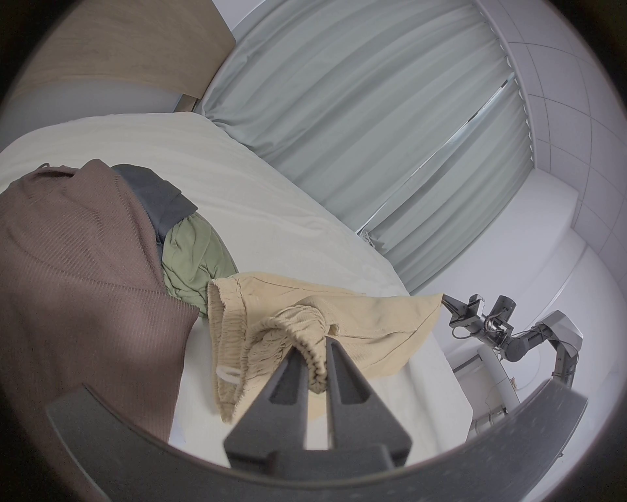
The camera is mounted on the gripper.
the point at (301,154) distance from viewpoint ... 98 cm
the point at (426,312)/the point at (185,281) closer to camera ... the point at (185,281)
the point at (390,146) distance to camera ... 98 cm
